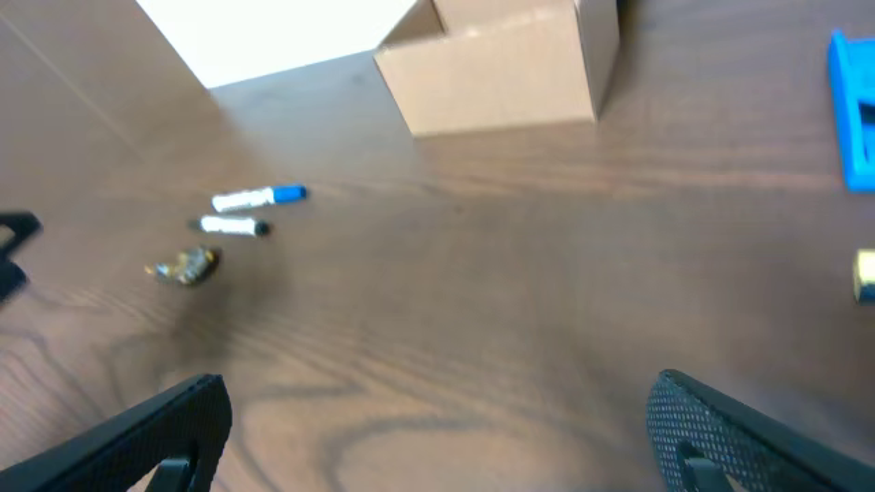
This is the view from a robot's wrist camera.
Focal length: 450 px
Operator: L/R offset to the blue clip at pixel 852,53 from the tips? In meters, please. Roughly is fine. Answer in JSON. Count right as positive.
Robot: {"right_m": 0.26}
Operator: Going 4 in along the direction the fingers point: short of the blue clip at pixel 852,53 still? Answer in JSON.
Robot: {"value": true}
